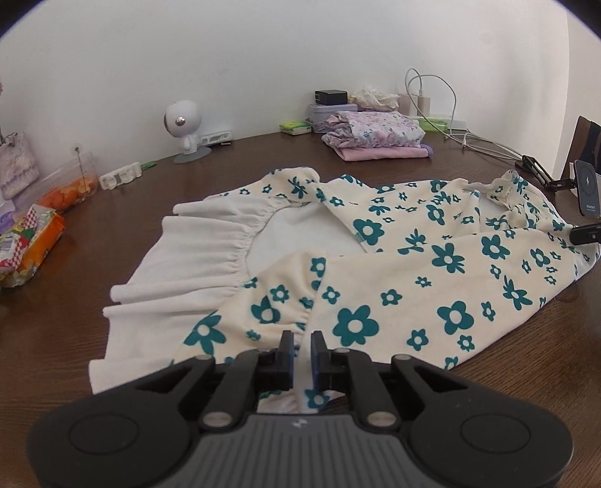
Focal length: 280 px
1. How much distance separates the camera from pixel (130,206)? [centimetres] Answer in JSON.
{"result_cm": 38.9}
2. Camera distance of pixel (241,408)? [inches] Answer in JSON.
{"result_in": 2.5}
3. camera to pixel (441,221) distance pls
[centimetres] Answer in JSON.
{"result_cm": 27.1}
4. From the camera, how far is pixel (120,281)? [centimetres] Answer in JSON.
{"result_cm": 25.3}
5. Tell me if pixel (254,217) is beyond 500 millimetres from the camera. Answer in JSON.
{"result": false}
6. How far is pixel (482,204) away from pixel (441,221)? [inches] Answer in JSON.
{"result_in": 3.8}
